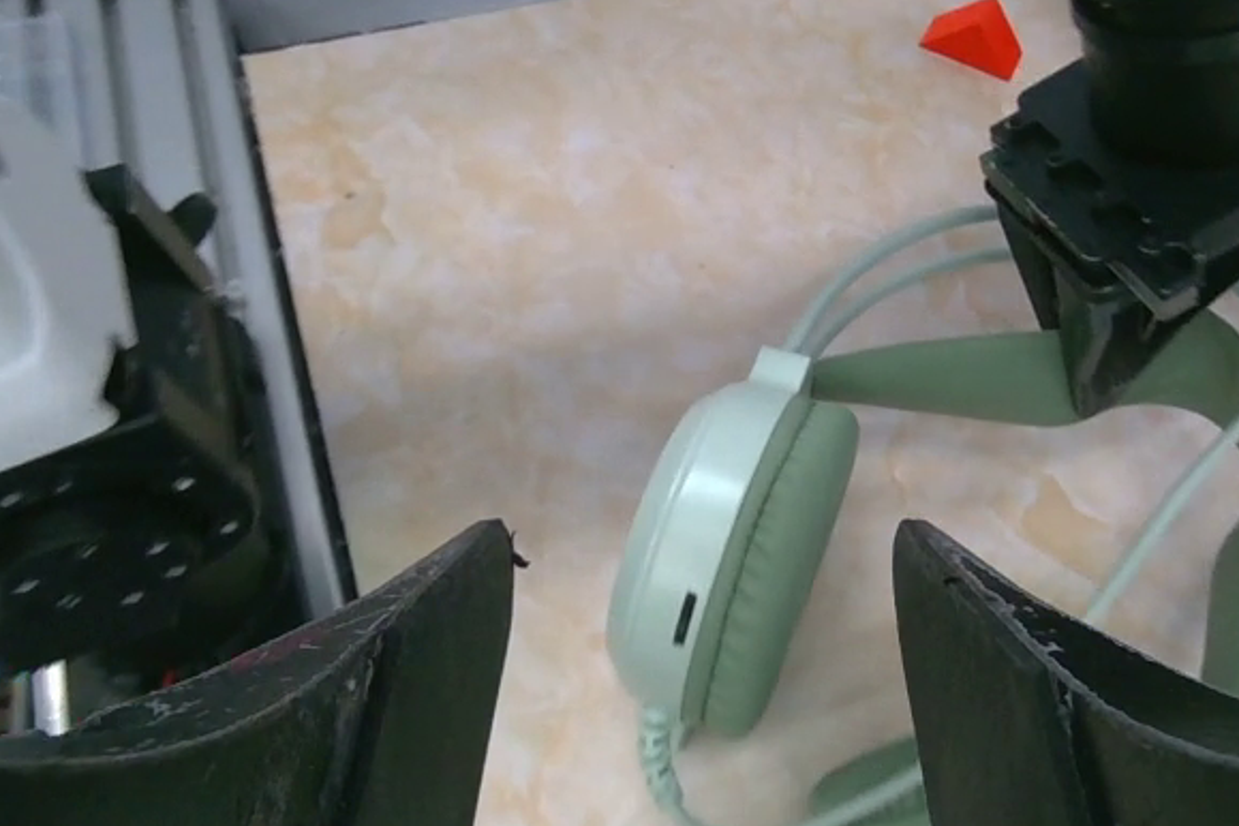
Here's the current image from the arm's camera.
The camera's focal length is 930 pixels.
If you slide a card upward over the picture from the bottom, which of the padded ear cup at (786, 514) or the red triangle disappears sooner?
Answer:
the padded ear cup
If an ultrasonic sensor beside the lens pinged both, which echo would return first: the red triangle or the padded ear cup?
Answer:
the padded ear cup
